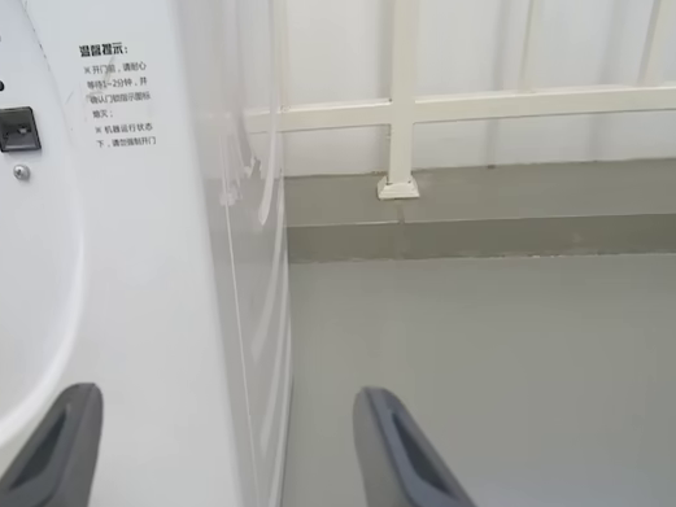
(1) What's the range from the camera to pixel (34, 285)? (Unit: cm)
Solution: 33.8 cm
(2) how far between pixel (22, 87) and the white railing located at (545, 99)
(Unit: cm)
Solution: 92.0 cm
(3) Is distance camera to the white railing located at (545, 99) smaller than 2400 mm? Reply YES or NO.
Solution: YES
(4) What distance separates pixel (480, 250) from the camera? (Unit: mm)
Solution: 1077 mm
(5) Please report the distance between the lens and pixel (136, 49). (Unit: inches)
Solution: 10.4 in
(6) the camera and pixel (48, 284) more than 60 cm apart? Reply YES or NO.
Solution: NO
